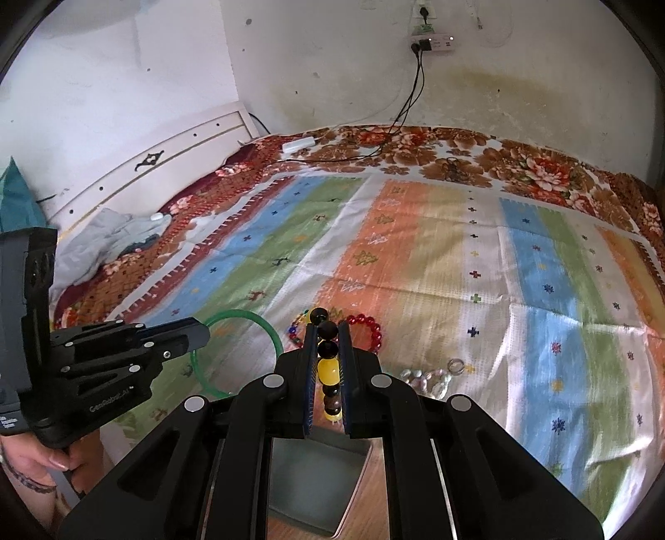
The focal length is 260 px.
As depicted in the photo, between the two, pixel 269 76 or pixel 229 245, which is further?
pixel 269 76

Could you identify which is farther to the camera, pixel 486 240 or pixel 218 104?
pixel 218 104

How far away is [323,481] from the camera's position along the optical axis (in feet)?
0.630

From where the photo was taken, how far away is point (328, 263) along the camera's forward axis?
1.484ft

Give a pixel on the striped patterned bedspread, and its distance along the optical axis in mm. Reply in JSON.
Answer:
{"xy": [416, 266], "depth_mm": 414}

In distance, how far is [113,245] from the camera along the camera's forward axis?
56.3cm

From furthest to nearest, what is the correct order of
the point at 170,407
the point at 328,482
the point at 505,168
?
1. the point at 505,168
2. the point at 170,407
3. the point at 328,482

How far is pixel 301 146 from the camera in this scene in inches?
39.55

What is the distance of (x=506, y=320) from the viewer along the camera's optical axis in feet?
0.962

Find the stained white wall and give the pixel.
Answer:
(520, 83)

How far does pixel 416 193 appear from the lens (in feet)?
2.005

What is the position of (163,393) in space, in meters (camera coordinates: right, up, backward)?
(-0.235, -0.170, -0.272)

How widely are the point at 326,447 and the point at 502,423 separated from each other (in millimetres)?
193

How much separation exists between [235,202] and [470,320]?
2.293ft

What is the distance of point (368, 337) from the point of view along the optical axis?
0.329 metres

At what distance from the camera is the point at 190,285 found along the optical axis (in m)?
0.455

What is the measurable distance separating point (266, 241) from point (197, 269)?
165 mm

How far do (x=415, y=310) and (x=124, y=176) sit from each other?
41.64 inches

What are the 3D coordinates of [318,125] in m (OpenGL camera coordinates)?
(-0.059, 0.699, -1.072)
